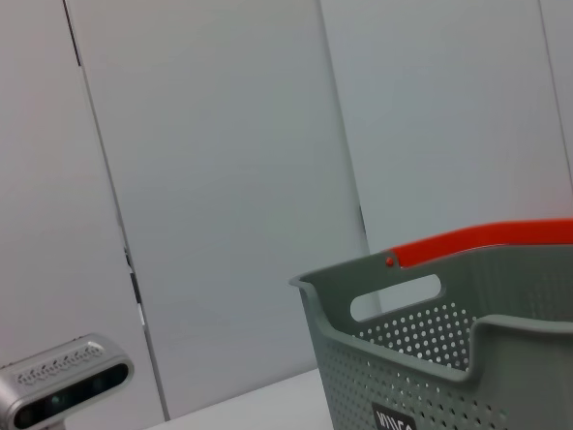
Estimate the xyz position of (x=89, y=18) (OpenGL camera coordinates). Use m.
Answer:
(-0.270, 0.269, -0.820)

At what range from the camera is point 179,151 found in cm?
85.6

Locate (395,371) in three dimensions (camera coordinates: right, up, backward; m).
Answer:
(0.074, -0.106, -0.395)

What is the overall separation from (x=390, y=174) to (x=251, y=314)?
29.7cm

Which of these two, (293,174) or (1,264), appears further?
(293,174)

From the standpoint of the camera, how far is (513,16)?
0.621m

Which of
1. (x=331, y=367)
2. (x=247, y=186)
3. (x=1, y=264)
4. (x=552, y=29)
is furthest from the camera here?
(x=247, y=186)

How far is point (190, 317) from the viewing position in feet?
2.823

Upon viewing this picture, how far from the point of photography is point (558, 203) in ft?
1.995

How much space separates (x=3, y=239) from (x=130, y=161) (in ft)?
0.631

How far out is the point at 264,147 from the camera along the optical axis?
89.9 centimetres

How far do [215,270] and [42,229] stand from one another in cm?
24.2

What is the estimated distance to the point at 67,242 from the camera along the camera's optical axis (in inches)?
31.79

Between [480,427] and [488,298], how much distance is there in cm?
33.2

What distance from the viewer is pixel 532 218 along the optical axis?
0.642 m

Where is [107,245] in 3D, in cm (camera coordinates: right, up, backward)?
(-24.8, -4.3, -82.4)

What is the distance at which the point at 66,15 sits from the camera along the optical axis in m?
0.810

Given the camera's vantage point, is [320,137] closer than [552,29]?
No

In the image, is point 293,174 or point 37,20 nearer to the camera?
point 37,20

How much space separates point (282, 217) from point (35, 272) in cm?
35.5

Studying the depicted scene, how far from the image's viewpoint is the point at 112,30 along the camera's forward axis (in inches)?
32.68

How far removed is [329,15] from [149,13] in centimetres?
27.4

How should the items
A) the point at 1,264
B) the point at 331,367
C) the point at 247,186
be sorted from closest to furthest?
the point at 331,367
the point at 1,264
the point at 247,186
